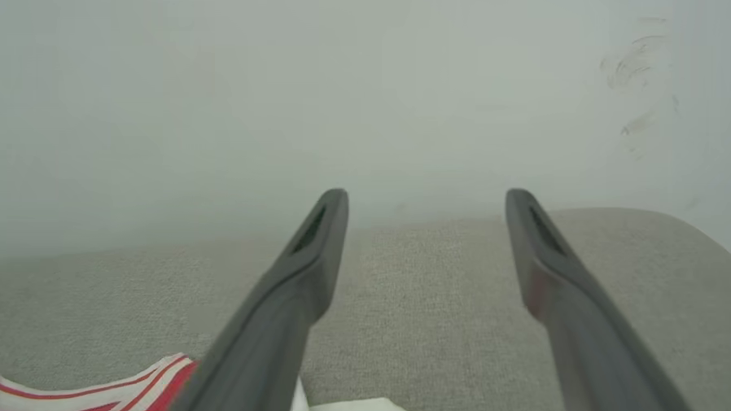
<question>Need the closer of pixel x=586, y=66 and pixel x=571, y=273 to the camera.</question>
<answer>pixel x=571, y=273</answer>
<question>What's the depth of pixel x=36, y=268 in this frame in inches?</question>
<answer>18.6</answer>
<question>So how far away from us is pixel x=353, y=377 in this picture in inches?</question>
<answer>10.7</answer>
